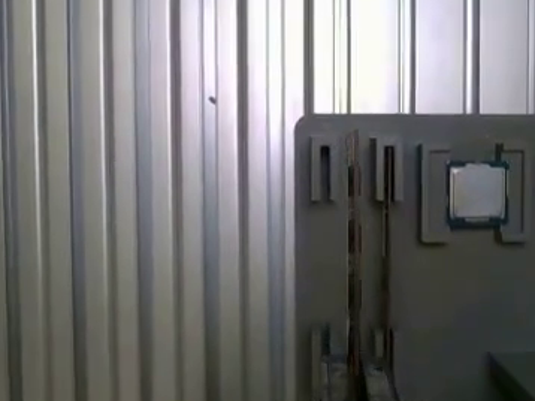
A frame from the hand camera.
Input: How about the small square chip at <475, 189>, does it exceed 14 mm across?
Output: Yes
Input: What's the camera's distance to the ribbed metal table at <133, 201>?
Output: Approximately 35.3 cm
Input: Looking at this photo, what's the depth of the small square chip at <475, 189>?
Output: Approximately 33.8 cm
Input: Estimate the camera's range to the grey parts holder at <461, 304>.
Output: Approximately 35.2 cm
